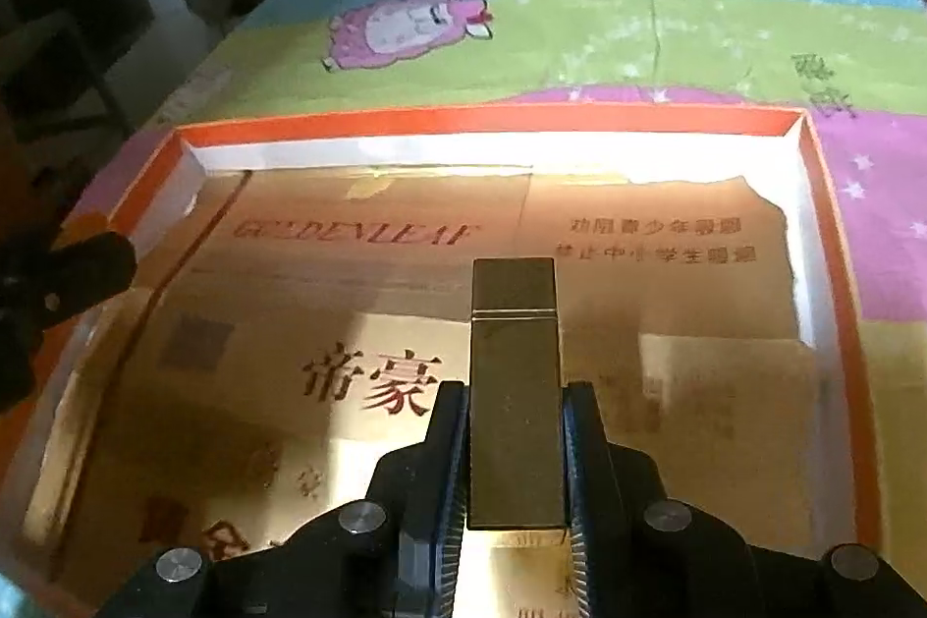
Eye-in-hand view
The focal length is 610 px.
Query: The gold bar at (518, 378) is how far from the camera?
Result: The depth of the gold bar at (518, 378) is 11.5 cm.
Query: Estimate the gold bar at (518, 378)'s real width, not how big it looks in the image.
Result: The true width of the gold bar at (518, 378) is 1.7 cm.
